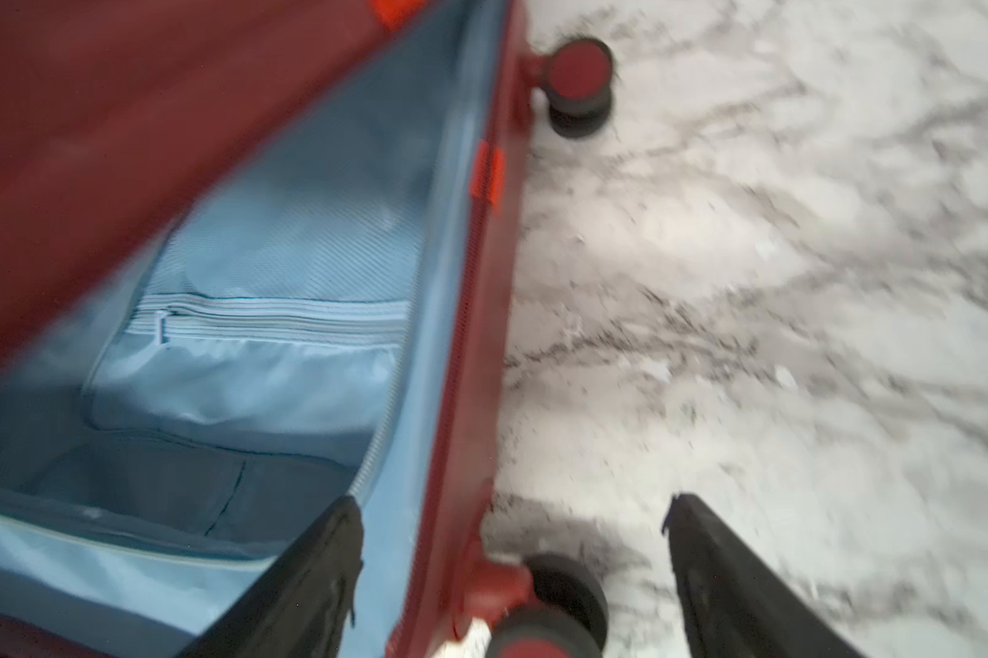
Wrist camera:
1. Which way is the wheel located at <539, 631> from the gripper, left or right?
Right.
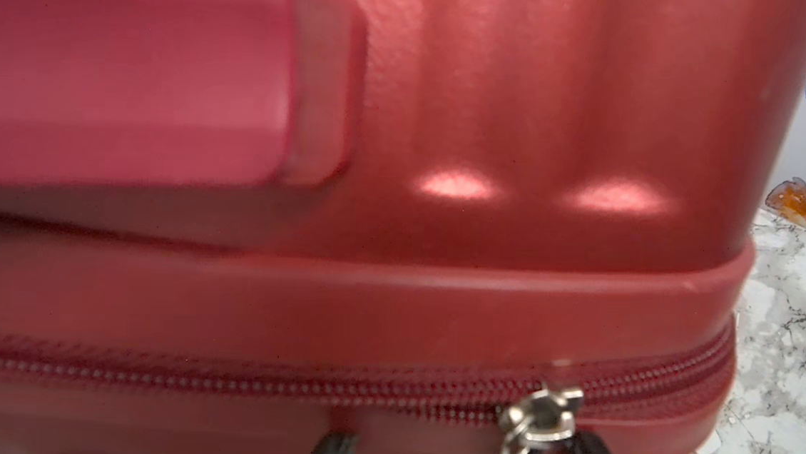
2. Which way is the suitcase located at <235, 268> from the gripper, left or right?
Left.
